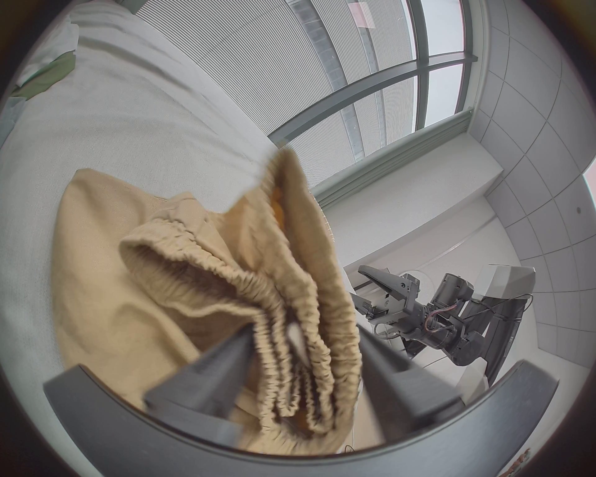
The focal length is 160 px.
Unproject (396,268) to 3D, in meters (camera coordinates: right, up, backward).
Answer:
(1.491, -0.440, -2.155)

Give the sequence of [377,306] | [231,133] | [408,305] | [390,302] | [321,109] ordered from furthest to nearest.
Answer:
[321,109]
[231,133]
[377,306]
[390,302]
[408,305]

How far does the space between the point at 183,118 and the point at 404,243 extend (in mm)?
2567

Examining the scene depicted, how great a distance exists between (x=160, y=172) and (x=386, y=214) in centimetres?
200.5

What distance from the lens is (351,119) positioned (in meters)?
1.123

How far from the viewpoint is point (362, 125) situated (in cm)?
120.1

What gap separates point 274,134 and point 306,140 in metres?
0.267

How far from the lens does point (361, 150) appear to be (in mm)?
1468

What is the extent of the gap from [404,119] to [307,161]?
3.902 feet

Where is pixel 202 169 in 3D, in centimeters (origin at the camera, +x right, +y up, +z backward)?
(-16.3, 11.9, -23.6)

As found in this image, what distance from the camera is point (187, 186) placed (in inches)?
7.65

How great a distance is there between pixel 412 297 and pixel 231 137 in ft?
1.844

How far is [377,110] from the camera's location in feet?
3.596

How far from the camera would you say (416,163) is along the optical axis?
1.634m

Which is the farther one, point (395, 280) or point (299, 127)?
point (299, 127)

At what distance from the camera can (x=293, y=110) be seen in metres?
1.031

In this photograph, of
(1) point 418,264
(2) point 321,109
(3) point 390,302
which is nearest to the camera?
(3) point 390,302

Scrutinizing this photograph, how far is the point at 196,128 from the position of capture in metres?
0.264

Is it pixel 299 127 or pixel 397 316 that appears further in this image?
pixel 299 127

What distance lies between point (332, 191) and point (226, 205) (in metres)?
1.626

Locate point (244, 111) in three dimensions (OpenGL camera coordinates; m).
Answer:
(-0.370, 0.889, -0.897)

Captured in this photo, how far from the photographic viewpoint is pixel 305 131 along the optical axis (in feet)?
3.696

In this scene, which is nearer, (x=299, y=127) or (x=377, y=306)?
(x=377, y=306)
